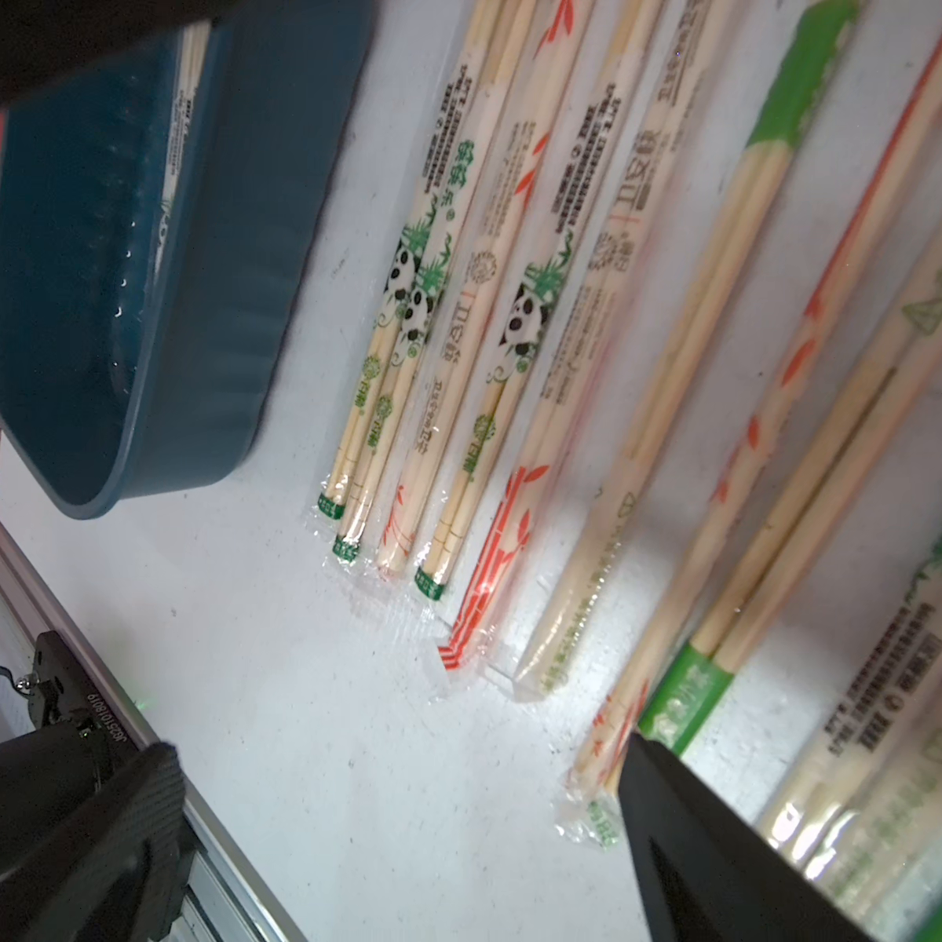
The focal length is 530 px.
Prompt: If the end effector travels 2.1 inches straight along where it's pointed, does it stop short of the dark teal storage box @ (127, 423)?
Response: yes

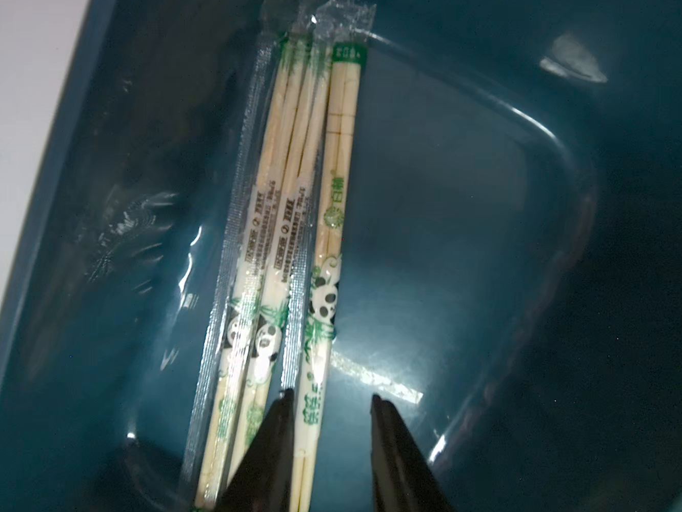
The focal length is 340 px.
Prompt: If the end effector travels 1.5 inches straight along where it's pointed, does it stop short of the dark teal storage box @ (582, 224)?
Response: yes

